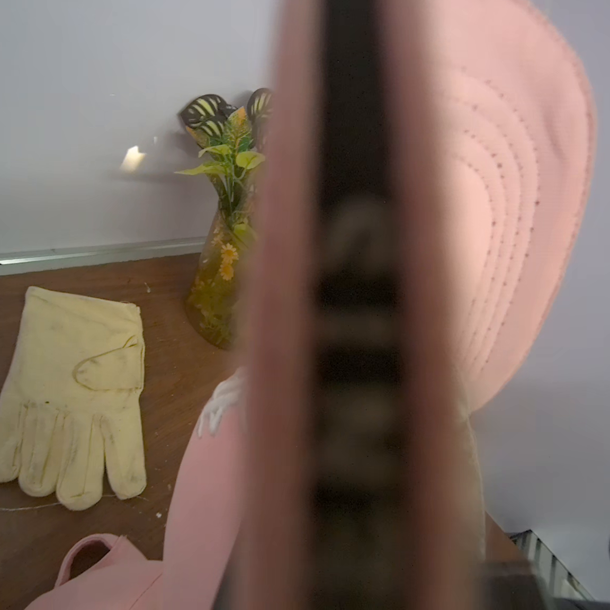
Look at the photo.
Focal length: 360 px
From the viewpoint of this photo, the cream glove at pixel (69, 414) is 35.5 cm away.
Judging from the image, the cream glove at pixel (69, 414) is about 22.7 cm long.
